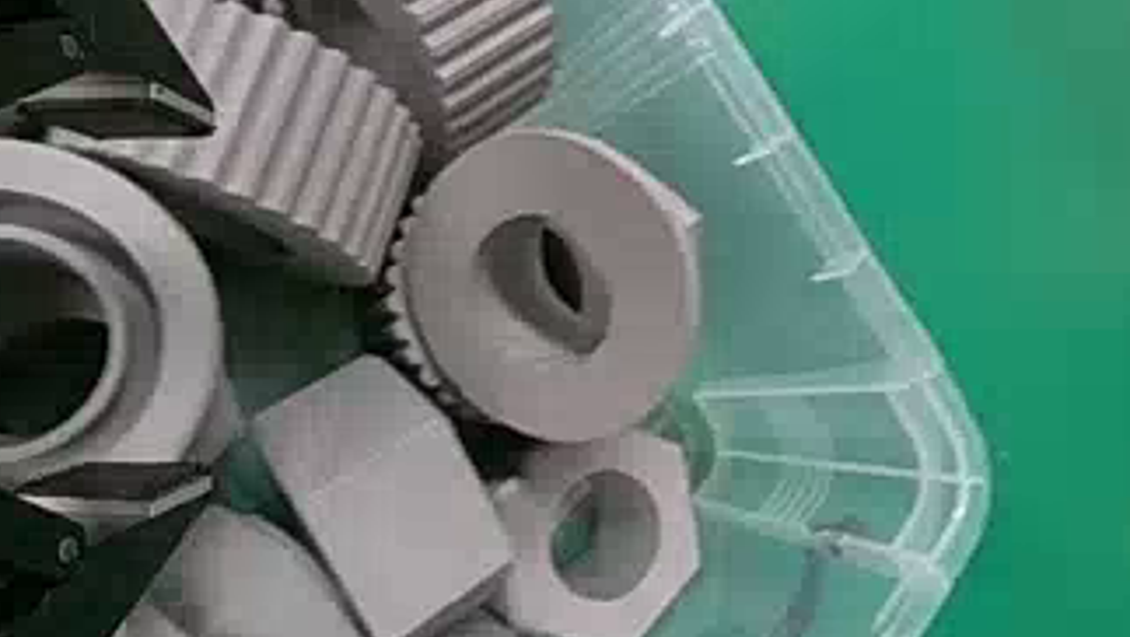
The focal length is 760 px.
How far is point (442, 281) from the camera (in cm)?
25.4
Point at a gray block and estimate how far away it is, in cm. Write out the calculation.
Position in the image: (365, 453)
Edges: (315, 546), (463, 459)
Size in the image = sqrt((463 - 315)^2 + (546 - 459)^2) = 172 px
Real size: about 4.9 cm
Distance from the camera = focal length * real size / size in the image = 760 * 4.9 / 172 = 21.7 cm
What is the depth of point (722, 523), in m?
0.335
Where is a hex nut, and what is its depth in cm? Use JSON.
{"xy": [589, 600], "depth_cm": 29.0}
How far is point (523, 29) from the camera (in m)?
0.251
